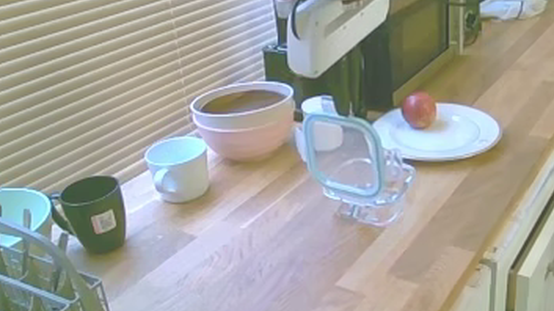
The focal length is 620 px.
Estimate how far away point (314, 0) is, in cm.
69.3
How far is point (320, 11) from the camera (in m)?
0.684
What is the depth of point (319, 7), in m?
0.687
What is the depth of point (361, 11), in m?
0.768
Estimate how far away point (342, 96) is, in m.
0.813
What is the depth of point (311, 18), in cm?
67.5
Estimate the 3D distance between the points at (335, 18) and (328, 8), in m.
0.024
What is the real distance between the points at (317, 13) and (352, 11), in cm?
8.3
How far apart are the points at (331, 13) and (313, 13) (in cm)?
3.4
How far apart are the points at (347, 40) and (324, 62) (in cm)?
5.6
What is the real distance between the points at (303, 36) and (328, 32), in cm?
4.2
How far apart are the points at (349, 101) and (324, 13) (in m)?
0.155
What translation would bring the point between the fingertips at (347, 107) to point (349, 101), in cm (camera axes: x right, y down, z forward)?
0.2, -0.7, -2.3
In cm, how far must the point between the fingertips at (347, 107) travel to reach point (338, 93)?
3.1
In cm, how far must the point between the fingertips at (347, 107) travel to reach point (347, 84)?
4.8
